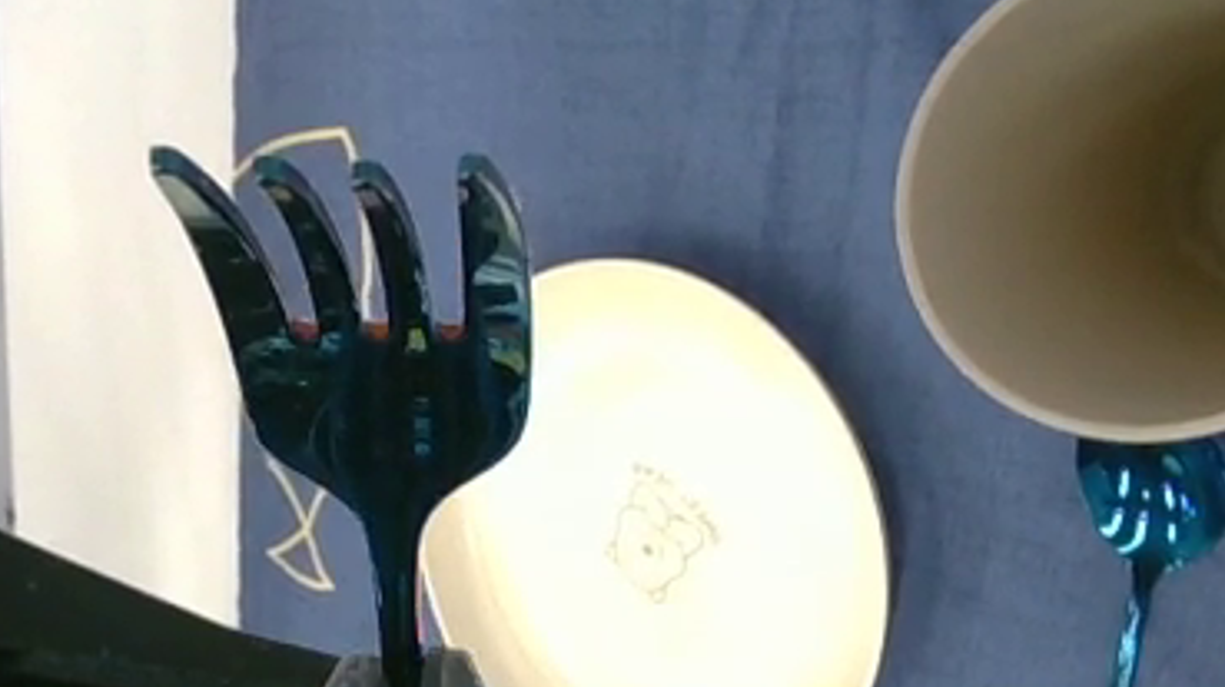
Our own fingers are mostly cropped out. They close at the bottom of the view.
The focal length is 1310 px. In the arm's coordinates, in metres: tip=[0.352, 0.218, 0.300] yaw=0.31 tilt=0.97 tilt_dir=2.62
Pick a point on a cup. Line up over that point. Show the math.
Cup: pixel (1176, 154)
Going straight down, the gripper lands at: (1148, 403)
Offset right in the image ≈ 0.001 m
Offset up in the image ≈ 0.065 m
Image right, in the arm's axes = (cos(yaw), sin(yaw)) = (cos(0.31), sin(0.31)) = (0.952, 0.305)
Image up, in the arm's axes = (-sin(yaw), cos(yaw)) = (-0.305, 0.952)
Move = offset right × image right + offset up × image up = 0.001 × (0.952, 0.305) + 0.065 × (-0.305, 0.952) = (-0.019, 0.062) m
New position = tip + move = (0.352, 0.218) + (-0.019, 0.062) = (0.333, 0.280) m
Distance to move = √((-0.019)² + 0.062²) = 0.065 m
Lined up already (within 0.02 m)? 0.065 ≥ 0.02, so no
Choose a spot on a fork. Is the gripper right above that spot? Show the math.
Fork: pixel (400, 406)
Going straight down, the gripper lands at: (1148, 403)
Offset right in the image ≈ 0.015 m, after correcting for the viewing angle (in raw pixels, the point is left of the landing spot)
Offset up in the image ≈ 0.033 m
Image right, in the arm's axes = (cos(yaw), sin(yaw)) = (cos(0.31), sin(0.31)) = (0.952, 0.305)
Image up, in the arm's axes = (-sin(yaw), cos(yaw)) = (-0.305, 0.952)
Move = offset right × image right + offset up × image up = 0.015 × (0.952, 0.305) + 0.033 × (-0.305, 0.952) = (0.004, 0.036) m
New position = tip + move = (0.352, 0.218) + (0.004, 0.036) = (0.356, 0.254) m
Distance to move = √(0.004² + 0.036²) = 0.036 m
Lined up (within 0.02 m)? 0.036 ≥ 0.02, so no
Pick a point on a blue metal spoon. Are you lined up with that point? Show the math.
Blue metal spoon: pixel (1160, 502)
Going straight down, the gripper lands at: (1148, 403)
Offset right in the image ≈ 0.008 m
Offset up in the image ≈ -0.024 m
Image right, in the arm's axes = (cos(yaw), sin(yaw)) = (cos(0.31), sin(0.31)) = (0.952, 0.305)
Image up, in the arm's axes = (-sin(yaw), cos(yaw)) = (-0.305, 0.952)
Move = offset right × image right + offset up × image up = 0.008 × (0.952, 0.305) + (-0.024) × (-0.305, 0.952) = (0.015, -0.020) m
New position = tip + move = (0.352, 0.218) + (0.015, -0.020) = (0.367, 0.198) m
Distance to move = √(0.015² + (-0.020)²) = 0.025 m
Lined up (within 0.02 m)? 0.025 ≥ 0.02, so no
